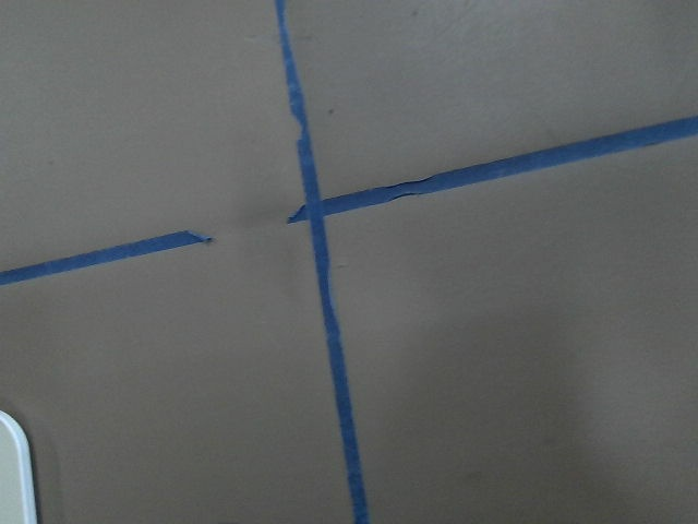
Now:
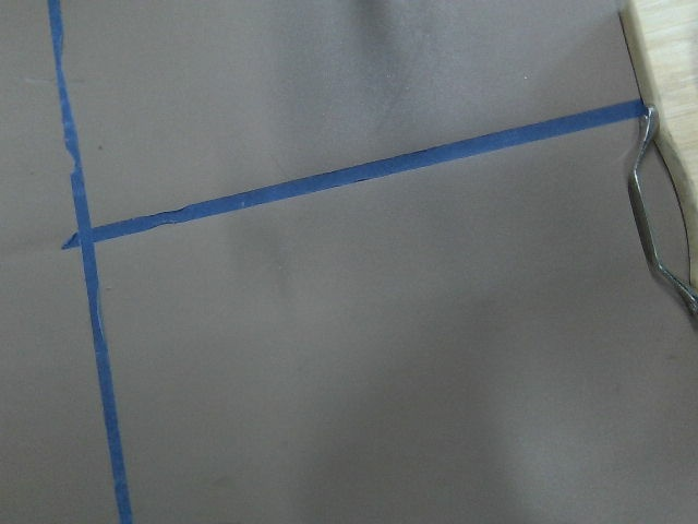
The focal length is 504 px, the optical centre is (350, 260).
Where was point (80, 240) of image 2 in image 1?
[308, 213]
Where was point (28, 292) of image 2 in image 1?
[251, 267]
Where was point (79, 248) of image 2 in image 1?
[307, 221]
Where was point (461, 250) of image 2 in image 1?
out of view
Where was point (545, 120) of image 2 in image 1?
out of view
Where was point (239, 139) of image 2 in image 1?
[497, 98]
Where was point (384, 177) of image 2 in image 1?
[685, 140]
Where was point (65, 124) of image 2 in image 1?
[291, 87]
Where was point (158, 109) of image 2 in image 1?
[398, 67]
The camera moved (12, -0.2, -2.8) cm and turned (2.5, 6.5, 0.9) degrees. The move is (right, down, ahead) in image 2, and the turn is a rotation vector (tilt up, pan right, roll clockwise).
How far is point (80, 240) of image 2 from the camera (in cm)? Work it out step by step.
Same point in image 1: (308, 213)
Lens distortion: small
Corrected for the turn = (308, 213) rotated by (-2.5, -6.5, -0.9) degrees = (249, 236)
Disparity in x = 249 - 80 = 169 px
Pixels from centre = 249 - 350 = -101 px
Depth = (focal length * move right - pixels from centre * move ahead) / disparity = (504 * 12 - (-101) * (-2.8)) / 169 = (6048 - 282.8) / 169 = 5765.2 / 169 = 34.1 cm
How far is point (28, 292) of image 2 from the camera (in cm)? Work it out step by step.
Same point in image 1: (251, 267)
Lens distortion: small
Corrected for the turn = (251, 267) rotated by (-2.5, -6.5, -0.9) degrees = (190, 292)
Disparity in x = 190 - 28 = 162 px
Pixels from centre = 190 - 350 = -160 px
Depth = (focal length * move right - pixels from centre * move ahead) / disparity = (504 * 12 - (-160) * (-2.8)) / 162 = (6048 - 448) / 162 = 5600 / 162 = 34.6 cm
